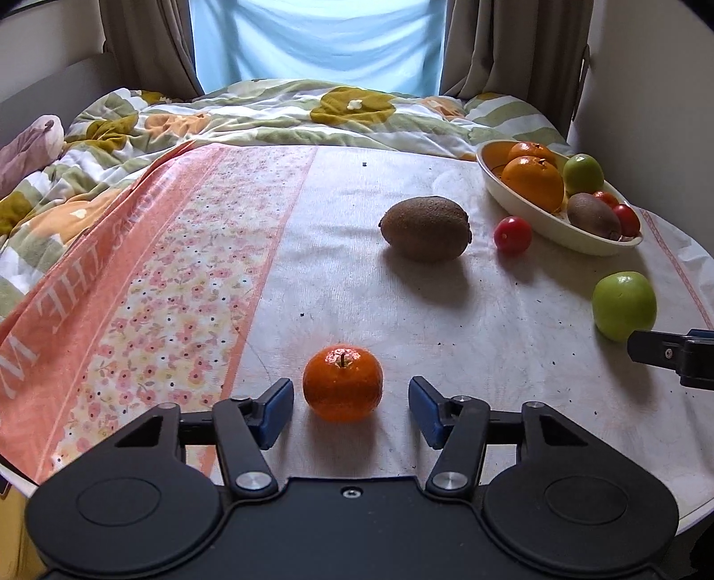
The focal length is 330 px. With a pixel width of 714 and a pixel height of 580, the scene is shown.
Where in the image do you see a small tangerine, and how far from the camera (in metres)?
(342,383), 0.140 metres

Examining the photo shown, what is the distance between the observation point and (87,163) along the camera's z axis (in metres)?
0.657

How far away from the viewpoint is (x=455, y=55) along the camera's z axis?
980 mm

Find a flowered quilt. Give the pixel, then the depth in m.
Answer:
(267,116), 0.870 m

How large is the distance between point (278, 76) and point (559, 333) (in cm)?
160.2

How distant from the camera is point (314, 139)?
30.01 inches

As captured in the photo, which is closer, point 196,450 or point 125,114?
point 196,450

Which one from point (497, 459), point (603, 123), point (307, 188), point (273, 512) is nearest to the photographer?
point (273, 512)

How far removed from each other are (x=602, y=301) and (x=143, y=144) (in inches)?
44.74

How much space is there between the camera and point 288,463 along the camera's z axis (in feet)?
0.466

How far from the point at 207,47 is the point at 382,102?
1043 millimetres

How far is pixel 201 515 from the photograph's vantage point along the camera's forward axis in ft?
0.157

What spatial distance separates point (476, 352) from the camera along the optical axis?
18.6 centimetres

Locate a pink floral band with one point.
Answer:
(147, 290)

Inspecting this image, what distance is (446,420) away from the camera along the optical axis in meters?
0.100

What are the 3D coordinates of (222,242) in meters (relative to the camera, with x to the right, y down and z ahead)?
(-0.101, -0.053, 0.242)

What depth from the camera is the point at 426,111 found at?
81.9 centimetres

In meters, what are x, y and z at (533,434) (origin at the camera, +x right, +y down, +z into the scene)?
(0.049, 0.034, 0.076)

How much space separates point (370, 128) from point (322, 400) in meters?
0.849

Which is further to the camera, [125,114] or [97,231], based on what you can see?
[125,114]
